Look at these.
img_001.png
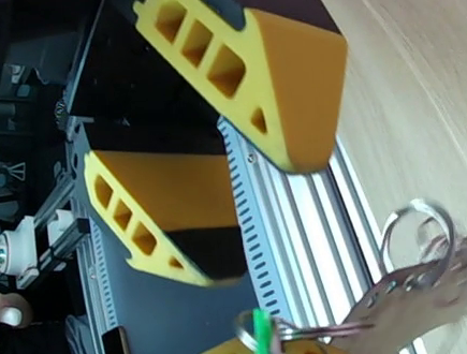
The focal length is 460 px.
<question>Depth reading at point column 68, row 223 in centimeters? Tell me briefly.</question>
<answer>It's 86.5 cm away.</answer>
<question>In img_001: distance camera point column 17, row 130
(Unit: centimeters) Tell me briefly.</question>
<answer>The camera is 283.3 cm from point column 17, row 130.</answer>
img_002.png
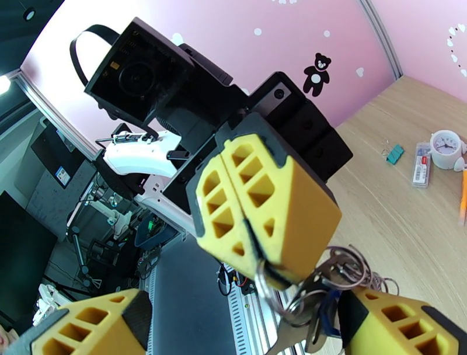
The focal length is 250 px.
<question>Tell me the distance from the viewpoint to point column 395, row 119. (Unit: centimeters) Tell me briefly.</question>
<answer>Approximately 58.8 cm.</answer>
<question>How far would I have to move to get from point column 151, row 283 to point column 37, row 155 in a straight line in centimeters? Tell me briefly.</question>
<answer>The distance is about 65.5 cm.</answer>
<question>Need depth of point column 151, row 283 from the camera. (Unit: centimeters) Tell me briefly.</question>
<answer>About 83.6 cm.</answer>
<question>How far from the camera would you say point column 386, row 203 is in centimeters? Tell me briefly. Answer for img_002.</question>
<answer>Close to 46.8 cm.</answer>
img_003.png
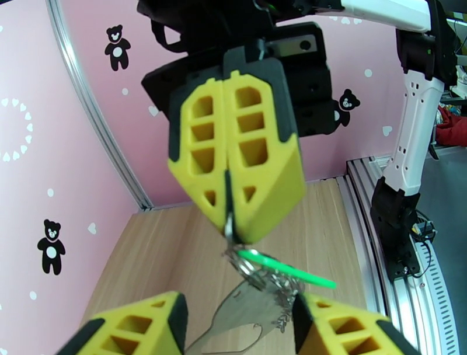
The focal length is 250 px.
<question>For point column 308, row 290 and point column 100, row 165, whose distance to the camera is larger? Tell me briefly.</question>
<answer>Point column 100, row 165 is more distant.</answer>
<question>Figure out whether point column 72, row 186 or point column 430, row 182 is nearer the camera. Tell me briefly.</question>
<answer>Point column 430, row 182 is closest.</answer>
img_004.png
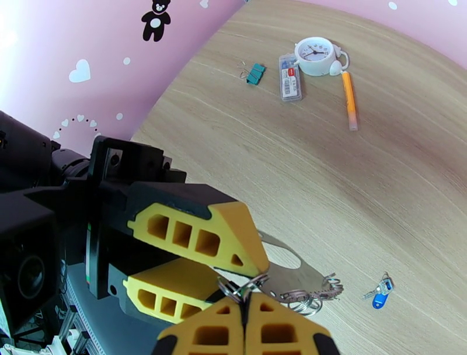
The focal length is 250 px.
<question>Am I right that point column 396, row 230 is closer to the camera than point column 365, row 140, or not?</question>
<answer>Yes.</answer>
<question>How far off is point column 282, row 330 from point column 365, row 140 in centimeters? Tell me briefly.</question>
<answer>Looks like 39.9 cm.</answer>
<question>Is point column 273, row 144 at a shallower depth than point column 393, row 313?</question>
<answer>No.</answer>
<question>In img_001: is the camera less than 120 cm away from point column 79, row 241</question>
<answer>Yes.</answer>
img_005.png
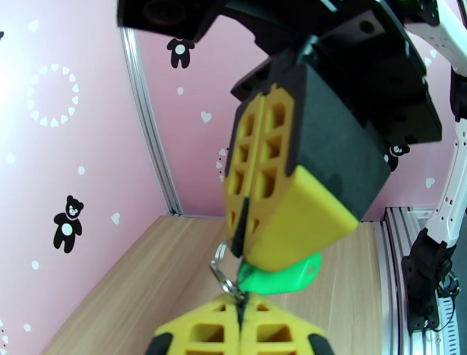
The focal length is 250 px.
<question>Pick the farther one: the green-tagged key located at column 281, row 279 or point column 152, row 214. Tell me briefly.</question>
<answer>That would be point column 152, row 214.</answer>
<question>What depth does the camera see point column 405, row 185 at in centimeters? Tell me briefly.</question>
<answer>The depth is 58.0 cm.</answer>
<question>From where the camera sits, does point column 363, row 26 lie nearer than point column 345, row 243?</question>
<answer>Yes.</answer>
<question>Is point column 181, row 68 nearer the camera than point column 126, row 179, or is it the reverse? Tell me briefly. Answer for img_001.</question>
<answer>That would be point column 181, row 68.</answer>
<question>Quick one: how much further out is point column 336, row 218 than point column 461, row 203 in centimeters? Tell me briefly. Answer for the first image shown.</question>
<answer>Point column 336, row 218 is farther by 9.4 cm.</answer>
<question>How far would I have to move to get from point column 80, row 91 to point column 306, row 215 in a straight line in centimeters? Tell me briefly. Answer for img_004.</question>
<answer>Roughly 66.5 cm in a straight line.</answer>
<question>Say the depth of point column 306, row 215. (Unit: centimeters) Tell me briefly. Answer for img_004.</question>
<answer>Approximately 40.1 cm.</answer>
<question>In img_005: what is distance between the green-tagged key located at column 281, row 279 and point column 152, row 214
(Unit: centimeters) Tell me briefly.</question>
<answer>Around 79.5 cm.</answer>
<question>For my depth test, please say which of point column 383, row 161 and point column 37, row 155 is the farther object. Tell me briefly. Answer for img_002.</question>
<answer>Point column 37, row 155, I'd say.</answer>
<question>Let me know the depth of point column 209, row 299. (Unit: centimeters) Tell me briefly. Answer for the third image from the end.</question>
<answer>Roughly 46.4 cm.</answer>
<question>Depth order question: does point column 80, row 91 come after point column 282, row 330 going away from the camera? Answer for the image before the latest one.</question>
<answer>Yes.</answer>
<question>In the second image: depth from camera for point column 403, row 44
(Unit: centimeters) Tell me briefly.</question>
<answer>The camera is 57.3 cm from point column 403, row 44.</answer>
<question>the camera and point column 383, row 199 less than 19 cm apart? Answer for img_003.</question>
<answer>No.</answer>
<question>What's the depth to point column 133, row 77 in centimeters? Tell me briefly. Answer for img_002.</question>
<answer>It's roughly 9.5 cm from the lens.</answer>
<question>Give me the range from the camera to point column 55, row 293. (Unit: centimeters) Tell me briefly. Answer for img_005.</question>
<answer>Around 42.4 cm.</answer>
